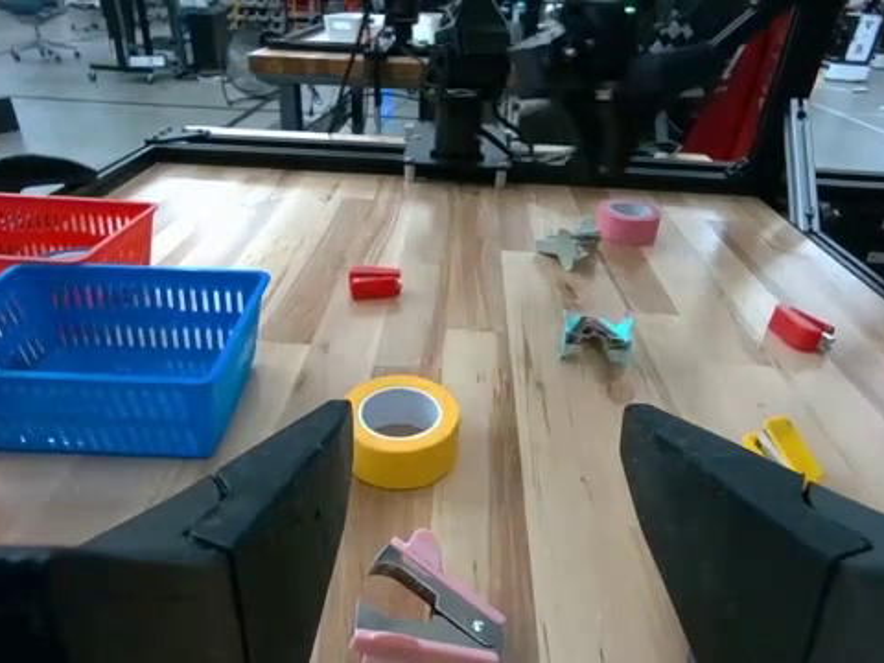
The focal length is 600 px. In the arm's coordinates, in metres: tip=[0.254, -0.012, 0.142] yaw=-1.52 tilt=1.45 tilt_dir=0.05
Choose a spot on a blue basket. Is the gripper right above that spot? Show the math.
Blue basket: at (85, 356)
Spot straight below the gripper: below the picture
Gap right in the picture ~ -0.227 m
Gap up in the picture ~ 0.238 m
Picture right, in the arm's axes = (cos(yaw), sin(yaw)) = (cos(-1.52), sin(-1.52)) = (0.051, -0.999)
Picture up, in the arm's axes = (-sin(yaw), cos(yaw)) = (0.999, 0.051)
Move = gap right * picture right + gap up * picture up = -0.227 * (0.051, -0.999) + 0.238 * (0.999, 0.051) = (0.226, 0.239) m
Goal = tip + move = (0.254, -0.012) + (0.226, 0.239) = (0.480, 0.227) m
Length of the move = sqrt(0.226**2 + 0.239**2) = 0.329 m
Lined up (within 0.02 m)? 0.329 >= 0.02, so no
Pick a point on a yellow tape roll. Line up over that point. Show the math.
Yellow tape roll: at (400, 428)
Spot straight below the gripper: below the picture
Gap right in the picture ~ -0.025 m
Gap up in the picture ~ 0.176 m
Picture right, in the arm's axes = (cos(yaw), sin(yaw)) = (cos(-1.52), sin(-1.52)) = (0.051, -0.999)
Picture up, in the arm's axes = (-sin(yaw), cos(yaw)) = (0.999, 0.051)
Move = gap right * picture right + gap up * picture up = -0.025 * (0.051, -0.999) + 0.176 * (0.999, 0.051) = (0.175, 0.034) m
Goal = tip + move = (0.254, -0.012) + (0.175, 0.034) = (0.429, 0.022) m
Length of the move = sqrt(0.175**2 + 0.034**2) = 0.178 m
Lined up to begin with (within 0.02 m)? 0.178 >= 0.02, so no
